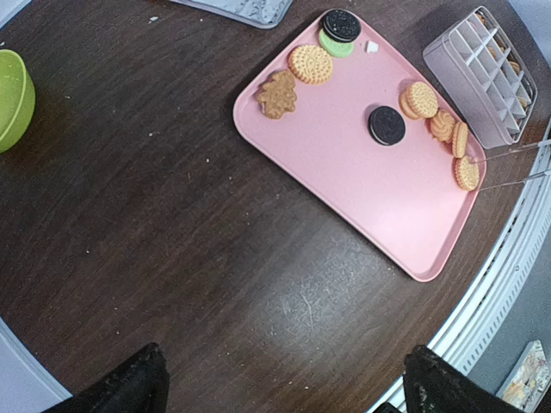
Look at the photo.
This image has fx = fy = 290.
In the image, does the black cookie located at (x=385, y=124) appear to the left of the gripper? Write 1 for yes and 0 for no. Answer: 0
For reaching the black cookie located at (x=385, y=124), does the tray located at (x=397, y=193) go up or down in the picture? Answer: Up.
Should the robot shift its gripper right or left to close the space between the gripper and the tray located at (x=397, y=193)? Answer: Right.
